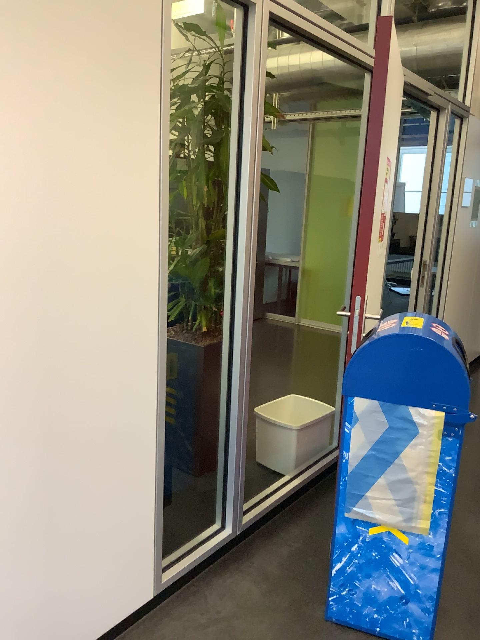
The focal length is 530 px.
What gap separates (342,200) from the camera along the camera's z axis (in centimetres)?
275

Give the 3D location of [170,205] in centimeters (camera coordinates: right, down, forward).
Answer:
(-37, -58, 284)

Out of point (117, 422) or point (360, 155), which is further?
point (360, 155)

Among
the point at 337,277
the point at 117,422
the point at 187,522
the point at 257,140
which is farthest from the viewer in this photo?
the point at 337,277

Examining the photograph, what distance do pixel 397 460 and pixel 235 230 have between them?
977 millimetres

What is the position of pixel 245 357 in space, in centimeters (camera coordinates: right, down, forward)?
(2, 18, 210)

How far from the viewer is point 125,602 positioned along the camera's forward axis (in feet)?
5.80

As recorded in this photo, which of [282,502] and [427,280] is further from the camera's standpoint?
[427,280]

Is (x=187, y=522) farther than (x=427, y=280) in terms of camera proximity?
No

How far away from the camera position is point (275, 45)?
2.41 m

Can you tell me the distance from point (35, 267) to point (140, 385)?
0.53m

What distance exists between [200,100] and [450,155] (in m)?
2.17

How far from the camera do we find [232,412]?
2.16 meters

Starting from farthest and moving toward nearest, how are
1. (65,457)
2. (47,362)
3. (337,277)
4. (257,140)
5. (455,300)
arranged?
(455,300)
(337,277)
(257,140)
(65,457)
(47,362)

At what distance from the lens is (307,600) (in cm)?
199

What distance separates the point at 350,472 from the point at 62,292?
1.08m

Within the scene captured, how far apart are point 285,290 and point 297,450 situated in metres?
0.89

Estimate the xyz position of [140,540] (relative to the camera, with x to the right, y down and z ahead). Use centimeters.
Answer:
(-33, 76, 178)

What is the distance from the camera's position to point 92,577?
1.64 meters

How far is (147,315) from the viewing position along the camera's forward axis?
165 cm

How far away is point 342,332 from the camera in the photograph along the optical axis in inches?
112

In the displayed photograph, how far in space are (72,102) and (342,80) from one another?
5.49ft

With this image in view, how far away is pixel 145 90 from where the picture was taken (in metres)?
1.48
